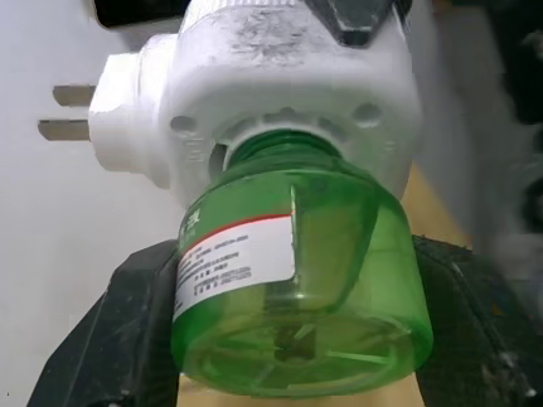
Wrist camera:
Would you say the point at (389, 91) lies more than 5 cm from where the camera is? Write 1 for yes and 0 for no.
1
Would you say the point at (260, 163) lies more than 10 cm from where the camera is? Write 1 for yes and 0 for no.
0
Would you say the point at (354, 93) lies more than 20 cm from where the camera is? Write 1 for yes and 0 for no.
0
